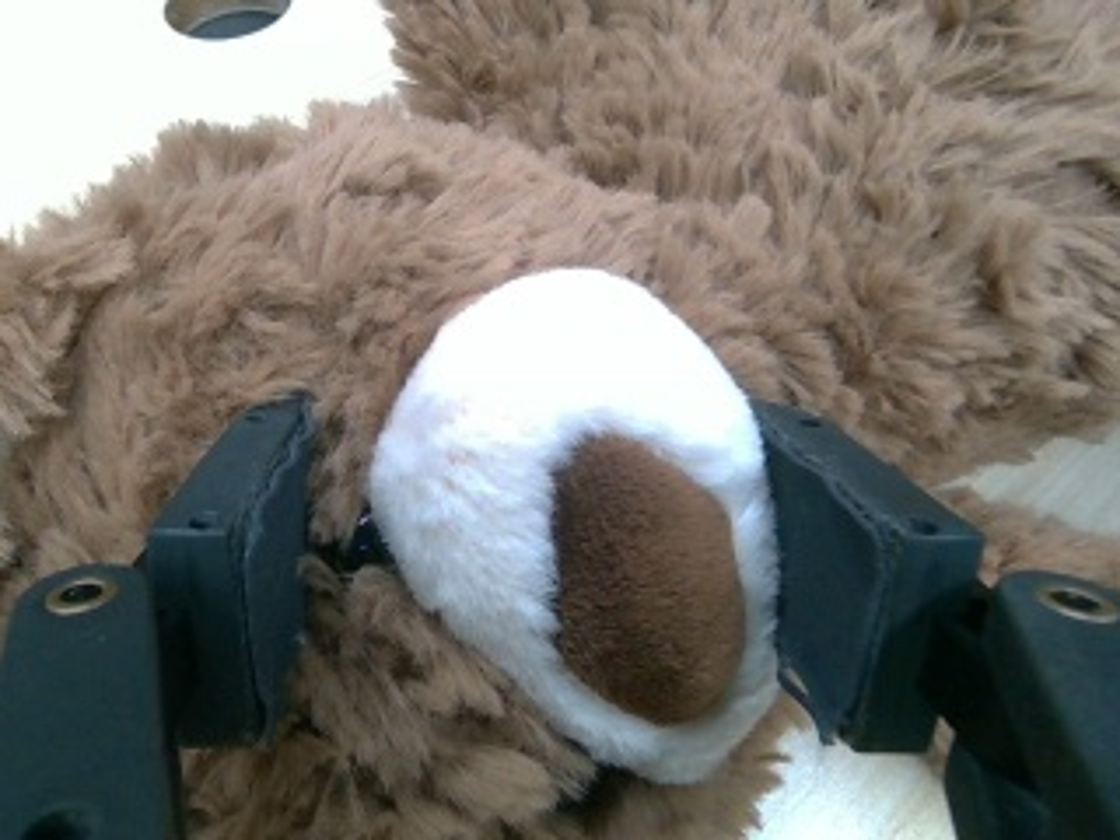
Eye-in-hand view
Question: will need to grip the white snout, how wide is it
Answer: 0.047 m

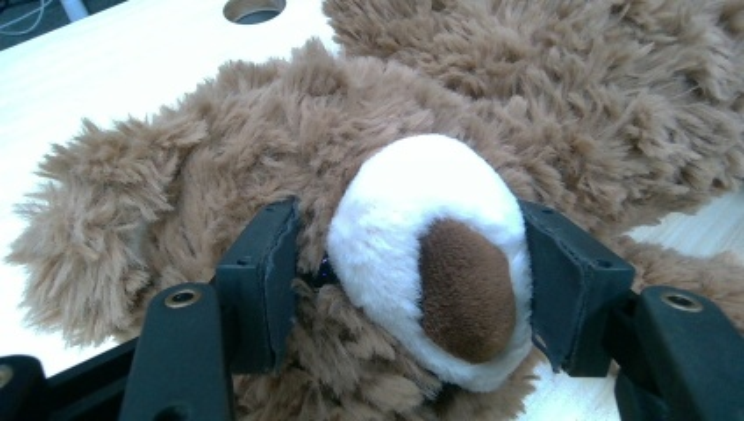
Question: will need to grip the white muzzle, how wide is it
Answer: 0.046 m

